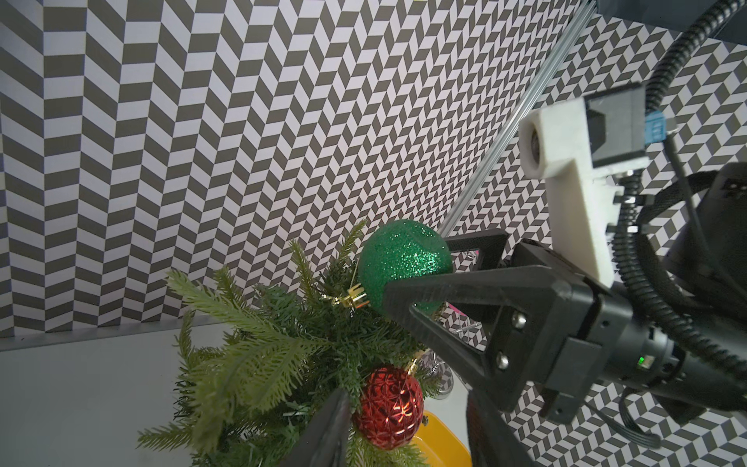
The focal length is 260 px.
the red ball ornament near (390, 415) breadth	46 millimetres
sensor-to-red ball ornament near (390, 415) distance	179 millimetres
